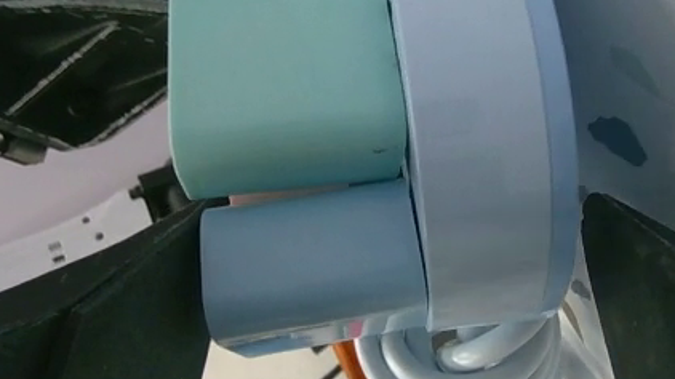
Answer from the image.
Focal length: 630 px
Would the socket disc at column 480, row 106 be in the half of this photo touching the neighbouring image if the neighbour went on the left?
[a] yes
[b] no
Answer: [b]
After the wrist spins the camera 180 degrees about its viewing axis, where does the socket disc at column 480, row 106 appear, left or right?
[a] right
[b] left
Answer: [b]
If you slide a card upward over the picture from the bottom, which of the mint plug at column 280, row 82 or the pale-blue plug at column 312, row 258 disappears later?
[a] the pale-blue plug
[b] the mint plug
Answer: [b]
